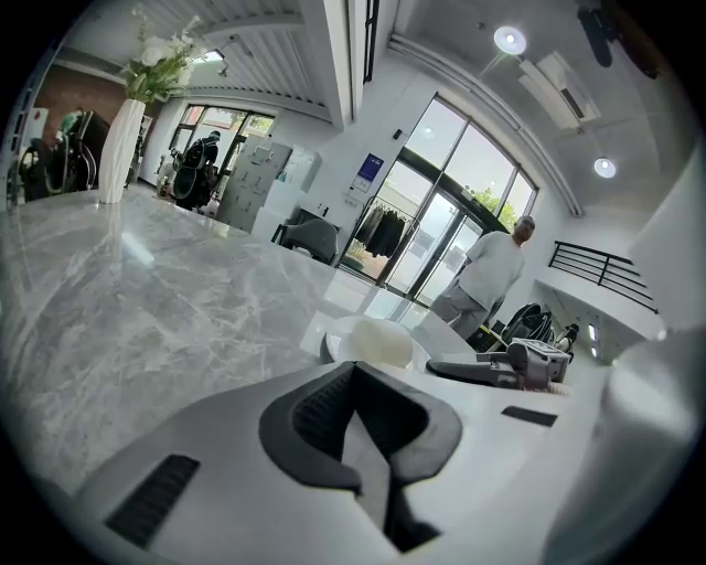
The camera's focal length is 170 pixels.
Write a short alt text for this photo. Fisheye view across a marble tabletop indoors
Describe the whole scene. A wide fisheye view looks across a shiny grey marble table in a bright room with white walls and tall glass doors. A gripper fills the foreground, with a pale cup or bowl just beyond it and a vase of flowers at the far left. A person in a white top stands near the doors, and dark clothes hang on a rack by the glass.
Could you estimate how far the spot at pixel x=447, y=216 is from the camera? 3.2 meters.
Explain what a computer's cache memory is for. Cache memory keeps frequently used data close to the processor so it can be reached faster than from main memory.
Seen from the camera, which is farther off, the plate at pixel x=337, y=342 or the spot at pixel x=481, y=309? The spot at pixel x=481, y=309.
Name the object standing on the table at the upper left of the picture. A white vase of flowers
